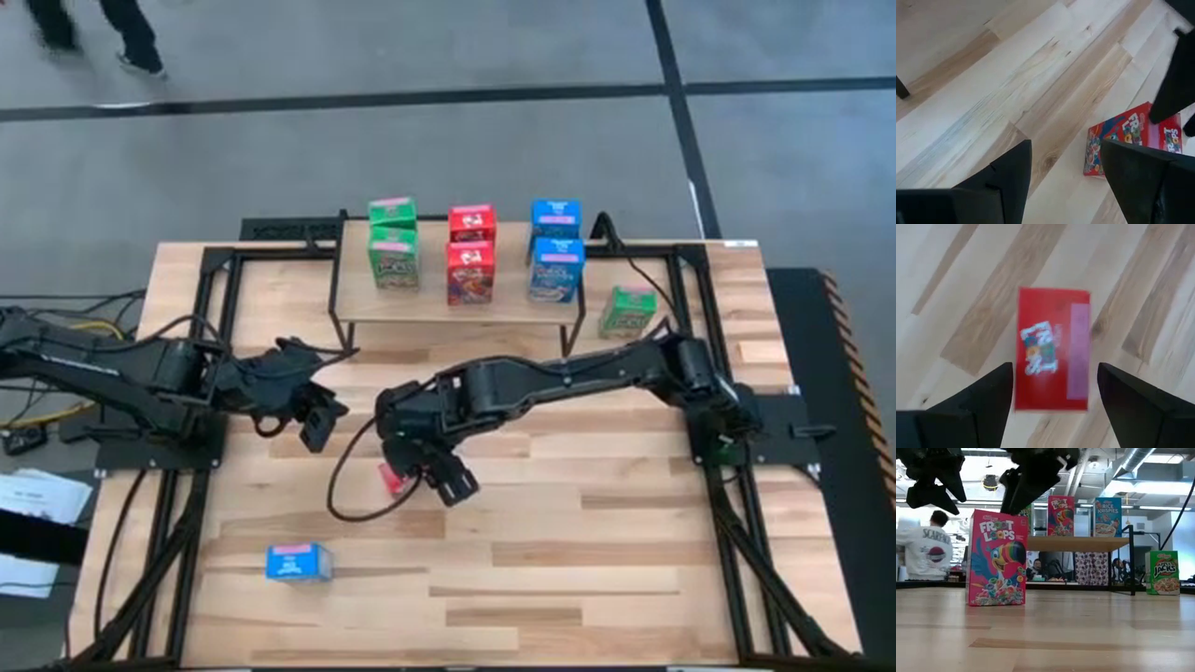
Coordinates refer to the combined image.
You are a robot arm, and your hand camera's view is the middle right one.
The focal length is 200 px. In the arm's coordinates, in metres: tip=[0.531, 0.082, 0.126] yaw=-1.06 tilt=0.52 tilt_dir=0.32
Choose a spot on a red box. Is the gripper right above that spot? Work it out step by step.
Red box: at (1053, 349)
Spot straight below the gripper: (1054, 372)
Offset right in the image ≈ -0.001 m
Offset up in the image ≈ 0.013 m
Image right, in the arm's axes = (cos(yaw), sin(yaw)) = (cos(-1.06), sin(-1.06)) = (0.489, -0.872)
Image up, in the arm's axes = (-sin(yaw), cos(yaw)) = (0.872, 0.489)
Move = offset right × image right + offset up × image up = -0.001 × (0.489, -0.872) + 0.013 × (0.872, 0.489) = (0.011, 0.007) m
Target = tip + move = (0.531, 0.082) + (0.011, 0.007) = (0.542, 0.089) m
Distance to move = √(0.011² + 0.007²) = 0.013 m
Lined up (within 0.02 m)? 0.013 < 0.02, so yes
